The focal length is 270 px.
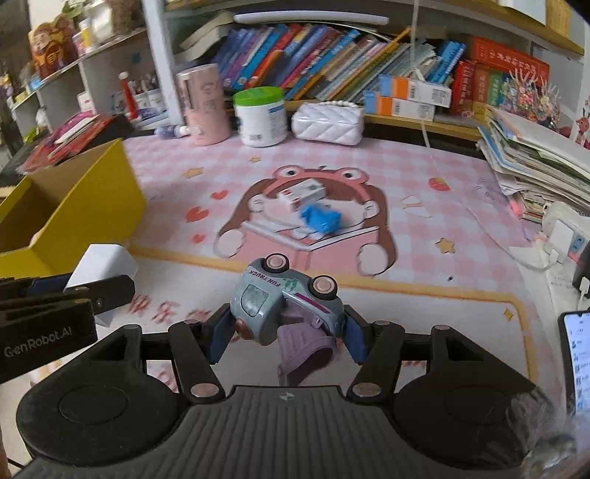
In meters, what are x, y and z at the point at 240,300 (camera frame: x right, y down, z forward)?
(-0.022, 0.026, 0.127)

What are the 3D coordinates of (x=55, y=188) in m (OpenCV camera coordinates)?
(-0.408, -0.101, 0.351)

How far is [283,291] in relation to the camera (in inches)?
4.91

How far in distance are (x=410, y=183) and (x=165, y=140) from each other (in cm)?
55.9

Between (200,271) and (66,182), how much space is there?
31.2cm

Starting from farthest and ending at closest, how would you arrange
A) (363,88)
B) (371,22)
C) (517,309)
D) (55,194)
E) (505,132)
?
(363,88), (371,22), (55,194), (505,132), (517,309)

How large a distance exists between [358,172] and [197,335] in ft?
1.257

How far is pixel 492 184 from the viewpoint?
0.382 meters

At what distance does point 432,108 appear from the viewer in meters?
0.457

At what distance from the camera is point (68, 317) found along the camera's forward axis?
0.085 m

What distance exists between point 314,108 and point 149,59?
77.7 cm

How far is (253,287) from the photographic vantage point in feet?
0.422

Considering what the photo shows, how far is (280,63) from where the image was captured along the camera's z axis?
53.1cm

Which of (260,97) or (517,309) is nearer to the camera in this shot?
(517,309)

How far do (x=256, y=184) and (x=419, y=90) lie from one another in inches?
14.93

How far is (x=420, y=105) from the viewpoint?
46.0cm

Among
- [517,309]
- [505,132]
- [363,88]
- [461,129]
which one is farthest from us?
[363,88]

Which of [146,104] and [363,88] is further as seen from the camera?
[146,104]

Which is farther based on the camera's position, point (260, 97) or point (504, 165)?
point (260, 97)

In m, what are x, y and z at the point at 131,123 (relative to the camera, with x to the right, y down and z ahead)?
(-0.490, -0.384, 0.712)

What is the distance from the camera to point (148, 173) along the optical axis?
0.485 m

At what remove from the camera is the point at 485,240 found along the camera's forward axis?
0.962ft

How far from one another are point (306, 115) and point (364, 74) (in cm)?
18.5
